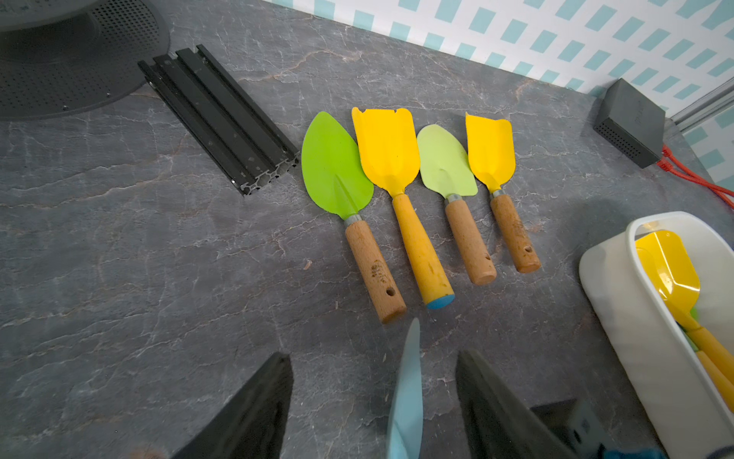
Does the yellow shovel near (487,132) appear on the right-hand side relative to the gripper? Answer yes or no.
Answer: Yes
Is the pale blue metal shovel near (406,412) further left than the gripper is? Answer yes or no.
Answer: No
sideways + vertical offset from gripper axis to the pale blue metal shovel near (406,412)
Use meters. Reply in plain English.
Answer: To line the gripper up with the pale blue metal shovel near (406,412) in its own frame, it should move 0.024 m right and 0.099 m down.
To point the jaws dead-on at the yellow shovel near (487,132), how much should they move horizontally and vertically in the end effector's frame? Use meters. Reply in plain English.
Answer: The sideways and vertical offset from the gripper's axis to the yellow shovel near (487,132) is 0.145 m right and 0.036 m up.
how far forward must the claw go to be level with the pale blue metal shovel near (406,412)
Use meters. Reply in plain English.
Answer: In the gripper's forward direction, the gap from the tips to the pale blue metal shovel near (406,412) measures 0.039 m.
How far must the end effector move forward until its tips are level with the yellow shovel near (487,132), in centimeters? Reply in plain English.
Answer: The approach-axis offset between the TCP and the yellow shovel near (487,132) is 26.8 cm.
